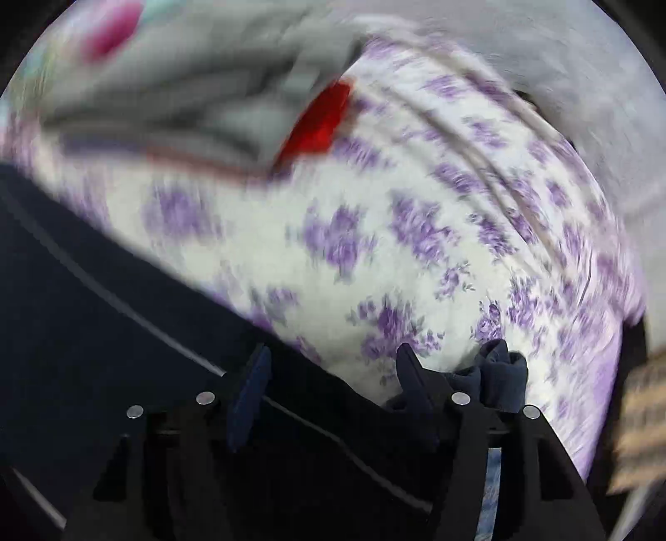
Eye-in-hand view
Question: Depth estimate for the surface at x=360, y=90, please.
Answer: 22.8 cm

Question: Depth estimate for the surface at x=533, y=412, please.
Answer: 6.0 cm

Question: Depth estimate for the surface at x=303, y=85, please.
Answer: 15.0 cm

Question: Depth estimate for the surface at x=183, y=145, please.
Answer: 13.7 cm

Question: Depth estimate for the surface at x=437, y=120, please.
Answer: 22.4 cm

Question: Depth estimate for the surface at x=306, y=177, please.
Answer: 18.8 cm

